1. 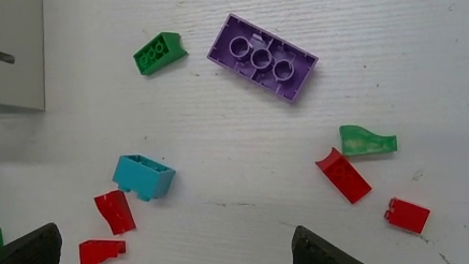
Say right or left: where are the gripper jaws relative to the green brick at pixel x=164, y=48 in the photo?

Right

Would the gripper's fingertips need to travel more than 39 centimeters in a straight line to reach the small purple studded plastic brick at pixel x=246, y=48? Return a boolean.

False

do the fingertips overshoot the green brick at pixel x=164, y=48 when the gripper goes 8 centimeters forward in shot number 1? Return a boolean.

False

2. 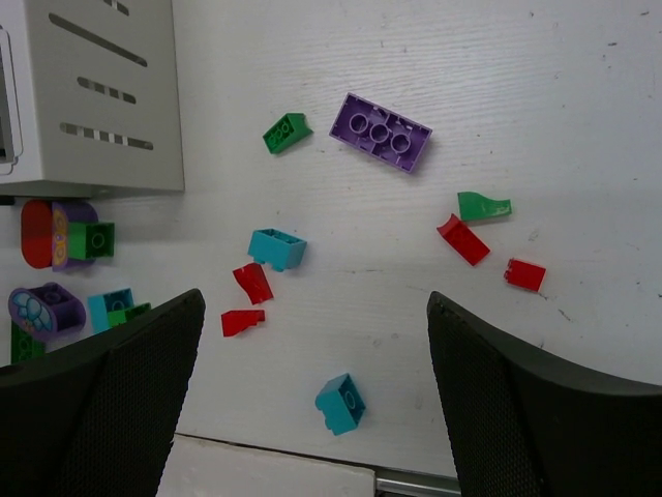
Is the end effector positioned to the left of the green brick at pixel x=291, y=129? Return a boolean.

False

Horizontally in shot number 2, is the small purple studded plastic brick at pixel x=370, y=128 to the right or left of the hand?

Right

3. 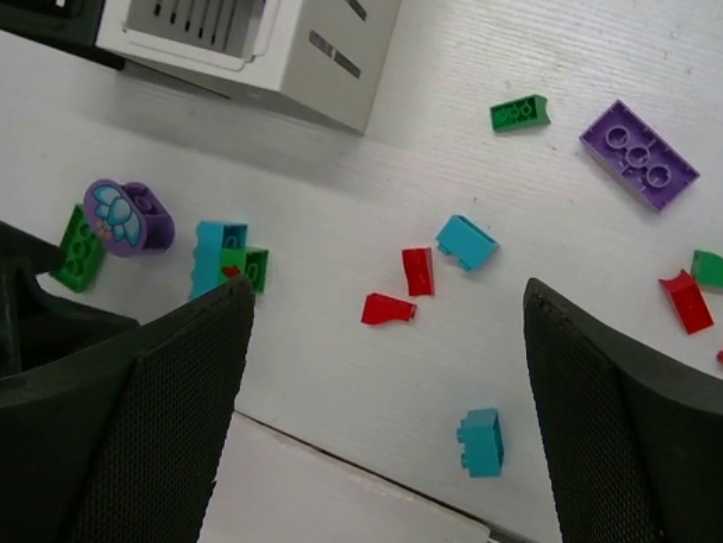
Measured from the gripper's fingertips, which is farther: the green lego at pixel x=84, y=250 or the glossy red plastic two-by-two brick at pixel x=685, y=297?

The green lego

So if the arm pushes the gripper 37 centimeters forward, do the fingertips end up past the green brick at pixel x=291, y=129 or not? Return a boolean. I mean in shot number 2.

True

